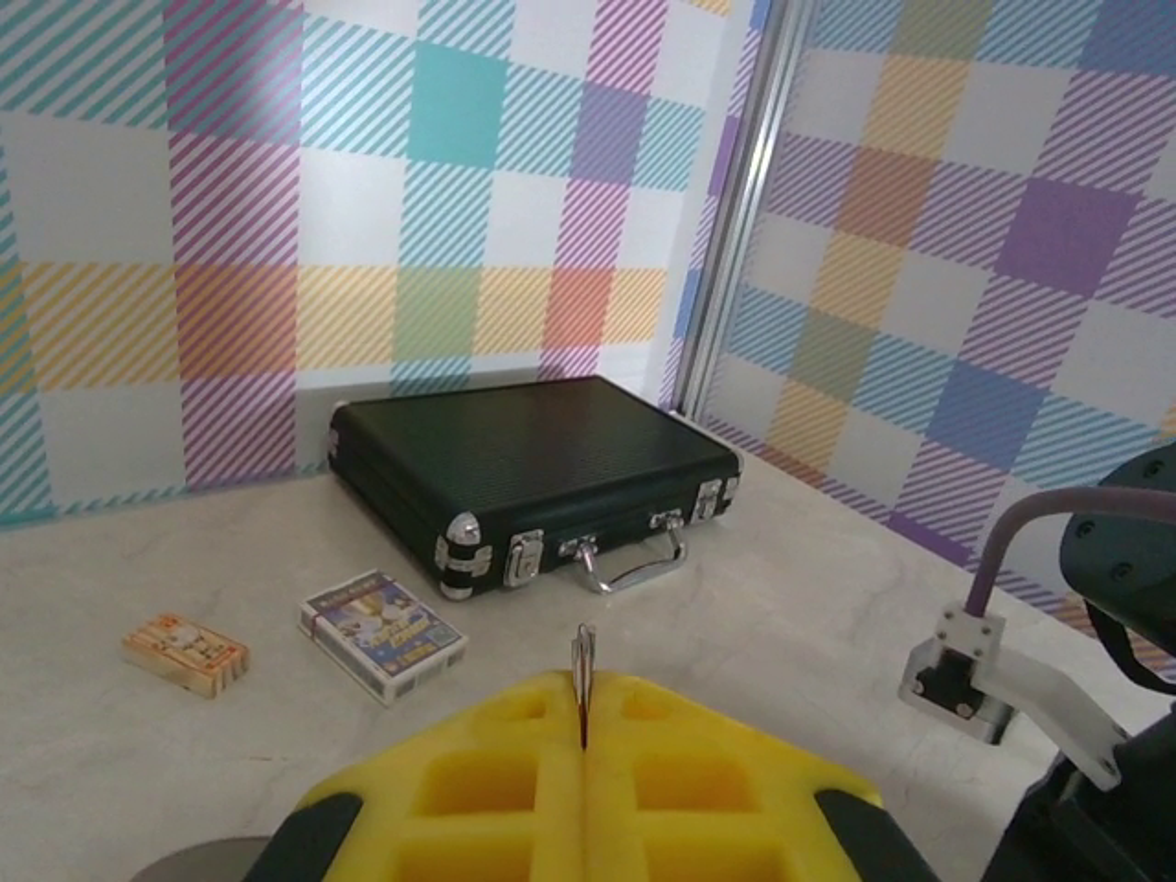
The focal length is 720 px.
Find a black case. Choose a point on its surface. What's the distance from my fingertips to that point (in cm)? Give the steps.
Where the fingertips would meet: pixel (583, 716), depth ≈ 9.3 cm
Black case: pixel (504, 486), depth ≈ 50.3 cm
Ahead = object depth - fingertip depth = 50.3 - 9.3 = 41.0 cm
Right of the fingertips ≈ -5.2 cm
Down from the fingertips ≈ -0.6 cm
Total distance = sqrt(ahead^2 + right^2 + down^2) = sqrt(41.0^2 + (-5.2)^2 + (-0.6)^2) = 41.3 cm
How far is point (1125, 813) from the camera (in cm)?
24.2
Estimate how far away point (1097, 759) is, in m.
0.246
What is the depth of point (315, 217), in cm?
55.3
